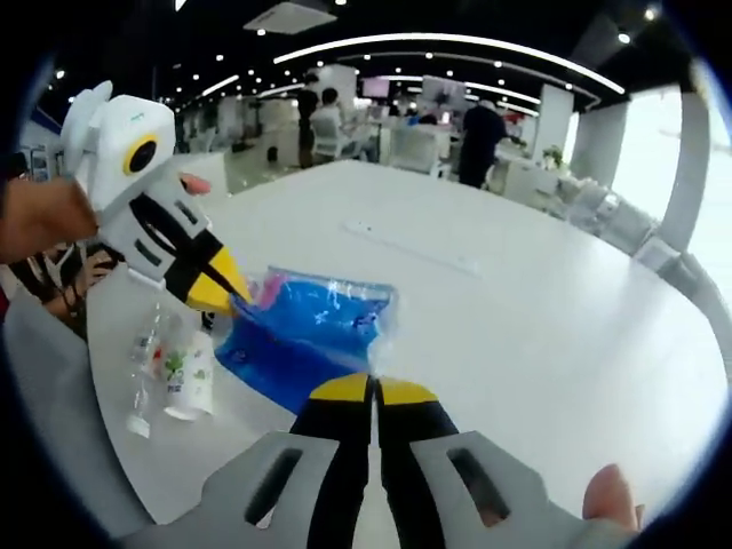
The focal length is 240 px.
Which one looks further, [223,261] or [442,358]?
[442,358]

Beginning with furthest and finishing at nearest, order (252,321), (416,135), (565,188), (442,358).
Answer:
(565,188), (416,135), (442,358), (252,321)

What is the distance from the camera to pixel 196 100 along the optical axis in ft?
9.886

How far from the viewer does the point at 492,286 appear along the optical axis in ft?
1.235

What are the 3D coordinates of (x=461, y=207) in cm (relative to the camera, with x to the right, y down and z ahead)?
(27.0, -18.7, 67.4)

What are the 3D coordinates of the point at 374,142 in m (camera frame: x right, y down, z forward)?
(0.052, -1.908, 3.272)

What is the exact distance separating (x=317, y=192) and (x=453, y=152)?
7.095ft

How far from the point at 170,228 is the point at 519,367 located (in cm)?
38.6

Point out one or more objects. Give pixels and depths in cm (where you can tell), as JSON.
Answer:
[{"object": "clear bottle", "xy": [143, 372]}, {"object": "small white cup", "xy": [191, 372], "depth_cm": 16.5}, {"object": "table", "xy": [515, 308], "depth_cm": 33.4}, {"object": "thin flat strip", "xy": [412, 246], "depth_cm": 46.5}]

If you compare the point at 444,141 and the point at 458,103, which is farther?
the point at 458,103

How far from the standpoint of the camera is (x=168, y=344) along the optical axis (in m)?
0.233

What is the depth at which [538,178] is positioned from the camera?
7.359 ft

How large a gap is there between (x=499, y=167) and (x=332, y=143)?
6.880ft

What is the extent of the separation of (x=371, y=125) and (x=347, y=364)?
376.4 centimetres

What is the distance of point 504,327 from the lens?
11.90 inches

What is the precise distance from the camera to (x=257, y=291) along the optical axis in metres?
0.179

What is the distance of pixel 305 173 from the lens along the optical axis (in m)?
0.903

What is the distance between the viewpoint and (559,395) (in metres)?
0.205
